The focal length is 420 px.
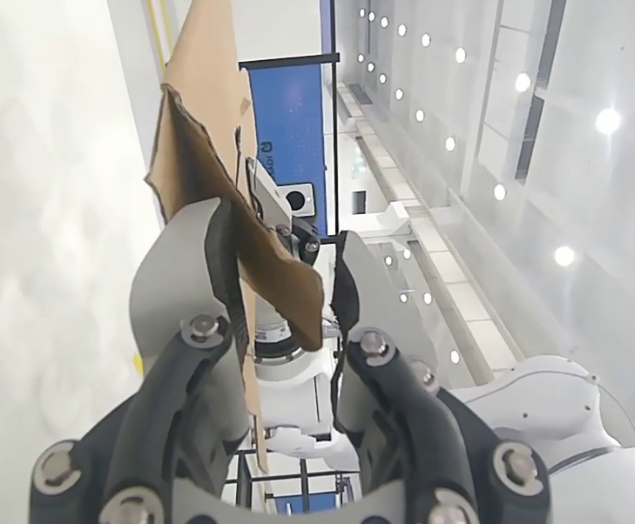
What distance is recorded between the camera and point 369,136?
27.181 ft

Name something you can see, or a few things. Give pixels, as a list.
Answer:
- carton [201,123]

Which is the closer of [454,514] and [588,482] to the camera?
[454,514]

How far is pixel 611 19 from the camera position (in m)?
4.014

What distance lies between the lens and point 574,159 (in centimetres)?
472.4

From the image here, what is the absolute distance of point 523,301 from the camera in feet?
18.582

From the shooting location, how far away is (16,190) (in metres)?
0.286

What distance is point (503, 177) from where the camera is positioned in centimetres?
591.6

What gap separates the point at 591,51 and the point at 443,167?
10.326 ft

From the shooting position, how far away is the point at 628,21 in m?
3.859

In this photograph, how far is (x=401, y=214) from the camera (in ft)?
24.061

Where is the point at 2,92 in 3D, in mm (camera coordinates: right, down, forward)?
(-223, -120, 270)

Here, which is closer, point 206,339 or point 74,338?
point 206,339

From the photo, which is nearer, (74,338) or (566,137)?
(74,338)

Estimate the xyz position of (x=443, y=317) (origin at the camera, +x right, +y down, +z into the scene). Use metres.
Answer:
(1.872, 0.819, 6.334)

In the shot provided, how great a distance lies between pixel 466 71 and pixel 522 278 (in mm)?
3219

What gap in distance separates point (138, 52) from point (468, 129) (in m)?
5.357

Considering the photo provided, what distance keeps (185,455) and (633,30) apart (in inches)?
209.20
